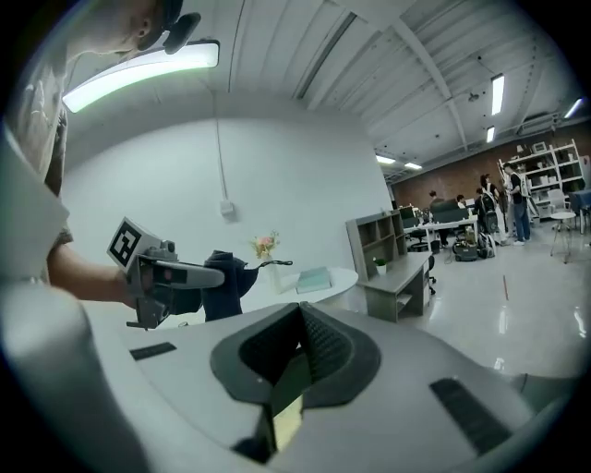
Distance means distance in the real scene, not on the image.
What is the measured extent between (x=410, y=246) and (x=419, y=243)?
321mm

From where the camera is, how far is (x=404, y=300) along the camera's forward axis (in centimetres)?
130.2

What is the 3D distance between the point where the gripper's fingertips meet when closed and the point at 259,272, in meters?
0.925

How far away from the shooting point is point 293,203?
111.1 cm

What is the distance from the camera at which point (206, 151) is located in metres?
0.863

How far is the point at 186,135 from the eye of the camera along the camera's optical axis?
79.5 cm

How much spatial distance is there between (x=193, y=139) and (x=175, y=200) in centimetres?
51.5

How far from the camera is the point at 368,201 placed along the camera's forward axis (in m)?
1.505

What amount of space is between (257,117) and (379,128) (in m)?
2.377

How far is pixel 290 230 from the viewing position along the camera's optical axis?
3.553ft

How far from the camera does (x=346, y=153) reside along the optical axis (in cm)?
143.8

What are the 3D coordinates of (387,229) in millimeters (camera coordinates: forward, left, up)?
(1502, -1037, 69)

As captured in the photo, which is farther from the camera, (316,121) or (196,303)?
(316,121)

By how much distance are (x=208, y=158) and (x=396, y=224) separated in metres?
2.098

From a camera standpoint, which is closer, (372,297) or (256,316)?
(256,316)

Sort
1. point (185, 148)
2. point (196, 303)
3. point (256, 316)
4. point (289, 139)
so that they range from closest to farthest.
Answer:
point (256, 316) < point (196, 303) < point (185, 148) < point (289, 139)

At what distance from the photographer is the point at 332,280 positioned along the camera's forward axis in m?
0.704

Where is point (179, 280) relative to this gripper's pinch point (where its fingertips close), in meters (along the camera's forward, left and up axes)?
(0.038, 0.150, -0.006)

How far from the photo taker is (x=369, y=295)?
1208 millimetres

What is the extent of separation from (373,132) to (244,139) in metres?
2.541

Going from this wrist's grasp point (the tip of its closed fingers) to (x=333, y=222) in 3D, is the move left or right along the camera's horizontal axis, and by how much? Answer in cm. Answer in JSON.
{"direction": "right", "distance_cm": 32.0}

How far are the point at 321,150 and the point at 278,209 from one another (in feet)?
2.653

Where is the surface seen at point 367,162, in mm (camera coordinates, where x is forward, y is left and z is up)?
(1593, -885, 952)

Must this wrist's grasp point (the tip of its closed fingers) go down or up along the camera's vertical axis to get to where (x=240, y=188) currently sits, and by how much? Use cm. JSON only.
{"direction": "up", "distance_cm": 39.4}

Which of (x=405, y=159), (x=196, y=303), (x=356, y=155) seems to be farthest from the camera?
(x=405, y=159)

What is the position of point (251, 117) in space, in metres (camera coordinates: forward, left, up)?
(1.023, 0.442, 1.079)

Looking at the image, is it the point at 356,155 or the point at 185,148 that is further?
the point at 356,155
